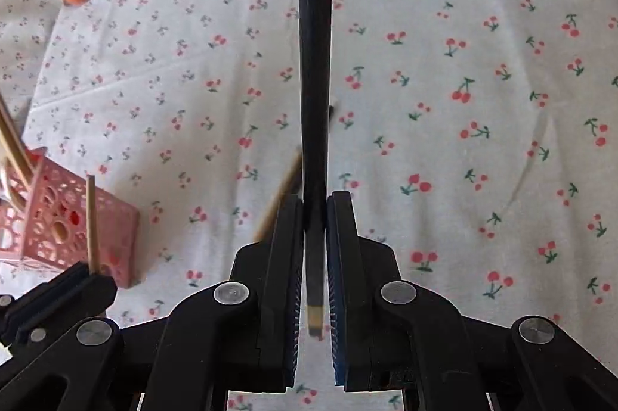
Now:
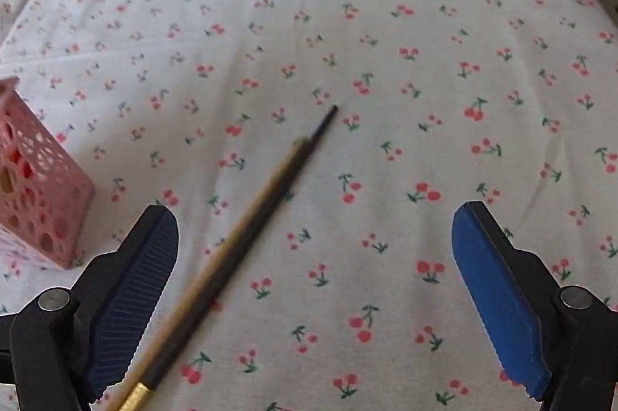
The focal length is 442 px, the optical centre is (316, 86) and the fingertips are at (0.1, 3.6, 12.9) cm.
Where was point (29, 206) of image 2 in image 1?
[83, 247]
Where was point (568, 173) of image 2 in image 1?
[557, 149]
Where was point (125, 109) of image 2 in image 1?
[151, 134]
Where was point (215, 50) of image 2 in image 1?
[220, 63]
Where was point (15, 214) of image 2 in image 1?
[72, 257]
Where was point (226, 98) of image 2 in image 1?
[235, 110]
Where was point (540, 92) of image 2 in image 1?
[528, 62]
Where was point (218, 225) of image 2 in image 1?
[242, 234]
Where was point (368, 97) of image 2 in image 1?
[360, 91]
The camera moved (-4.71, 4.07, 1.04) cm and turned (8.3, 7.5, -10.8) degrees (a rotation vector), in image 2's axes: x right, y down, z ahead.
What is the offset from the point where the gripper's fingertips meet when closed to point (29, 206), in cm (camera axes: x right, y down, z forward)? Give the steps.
In image 1: (83, 247)
Lens distortion: large, but it has little effect on this depth
Without the rotation = (83, 247) rotated by (-8.3, -7.5, 10.8) degrees = (-53, 281)
Parallax in x = -53 - 29 = -82 px
Pixels from centre = -53 - 316 = -369 px
Depth = (focal length × move right - pixels from centre × move ahead) / parallax = (442 × (-4.71) - (-369) × 1.04) / (-82) = (-2081.82 - (-383.76)) / (-82) = -1698.06 / (-82) = 20.7 cm
Right of the camera ≈ -16.5 cm
Down from the camera ≈ 6.9 cm
Offset = (right, down, depth) - fingertips = (-16.5, 6.9, 20.7) - (0.1, 3.6, 12.9) = (-16.6, 3.3, 7.8) cm
Would the fingertips close on that exact spot? no
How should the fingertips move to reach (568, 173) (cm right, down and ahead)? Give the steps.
In image 1: (557, 149)
Lens distortion: too large to triangulate
Estimated depth ≈ 21.3 cm
Right of the camera ≈ 14.0 cm
Down from the camera ≈ 4.8 cm
Offset = (right, down, depth) - fingertips = (14.0, 4.8, 21.3) - (0.1, 3.6, 12.9) = (13.9, 1.2, 8.4) cm
Would the fingertips close on that exact spot? no
